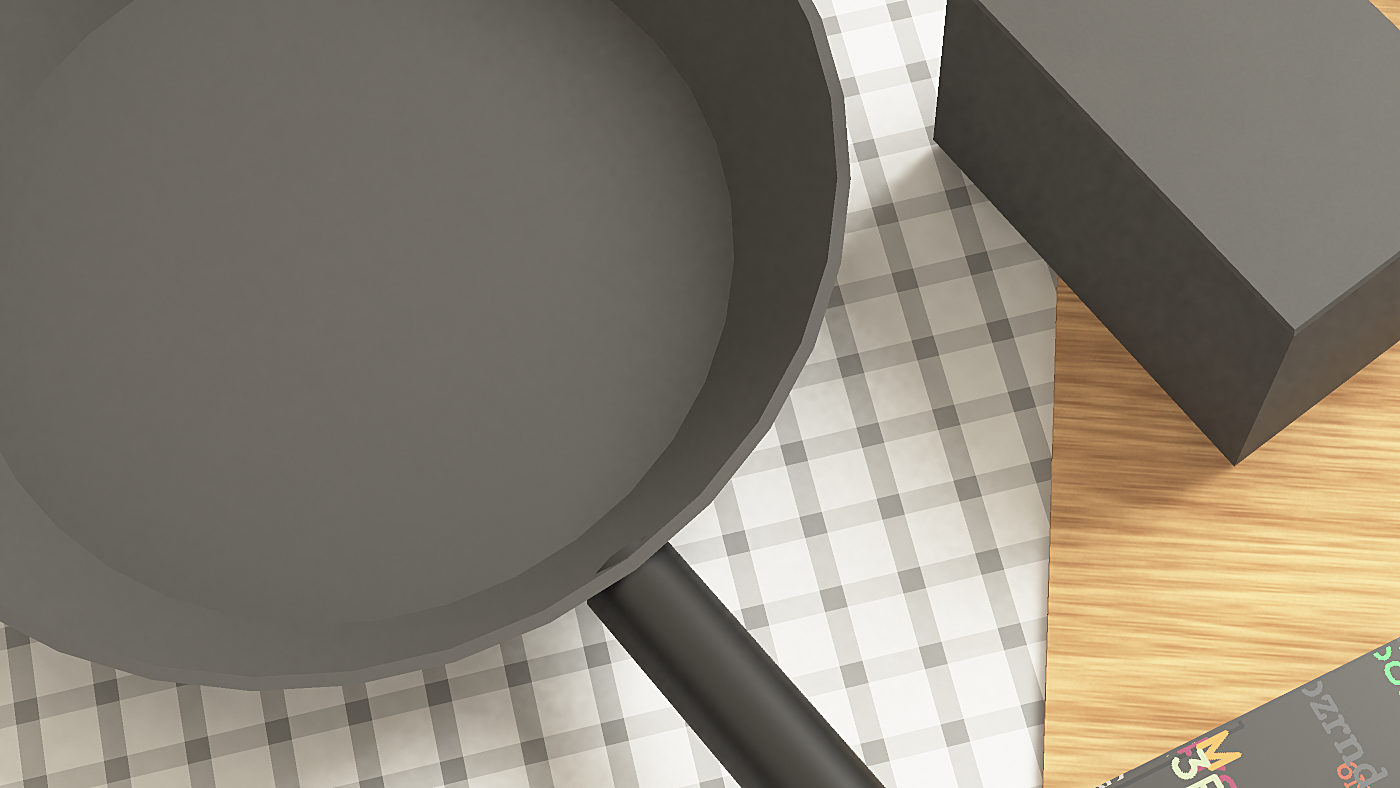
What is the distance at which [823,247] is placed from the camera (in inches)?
20.26

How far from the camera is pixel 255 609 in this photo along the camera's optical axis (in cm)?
52.8

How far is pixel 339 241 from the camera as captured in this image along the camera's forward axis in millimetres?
564

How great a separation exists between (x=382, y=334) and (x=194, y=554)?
0.221ft

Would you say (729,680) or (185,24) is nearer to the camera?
(729,680)

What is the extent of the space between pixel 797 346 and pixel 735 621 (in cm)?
6.3

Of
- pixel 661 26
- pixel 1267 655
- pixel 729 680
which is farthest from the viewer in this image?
pixel 661 26

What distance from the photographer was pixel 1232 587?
52.2 centimetres

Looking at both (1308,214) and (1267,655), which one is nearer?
(1308,214)

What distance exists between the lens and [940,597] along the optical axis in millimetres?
527

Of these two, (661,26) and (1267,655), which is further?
(661,26)

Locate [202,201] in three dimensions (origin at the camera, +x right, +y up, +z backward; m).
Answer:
(-0.121, 0.047, -0.570)

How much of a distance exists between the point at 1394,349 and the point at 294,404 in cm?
25.5

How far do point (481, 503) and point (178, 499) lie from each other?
7.0 centimetres

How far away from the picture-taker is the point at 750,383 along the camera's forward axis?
0.516m

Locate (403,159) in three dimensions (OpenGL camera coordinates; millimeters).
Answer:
(-72, 57, -572)

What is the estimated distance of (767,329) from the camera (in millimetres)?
525

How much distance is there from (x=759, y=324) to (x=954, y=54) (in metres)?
0.075

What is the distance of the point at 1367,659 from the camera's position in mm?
501

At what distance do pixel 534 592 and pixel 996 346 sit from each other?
0.416 ft

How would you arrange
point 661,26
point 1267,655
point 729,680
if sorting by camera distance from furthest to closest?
point 661,26 > point 1267,655 > point 729,680

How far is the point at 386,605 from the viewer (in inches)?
20.77

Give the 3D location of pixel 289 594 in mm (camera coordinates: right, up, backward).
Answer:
(-93, -45, -529)
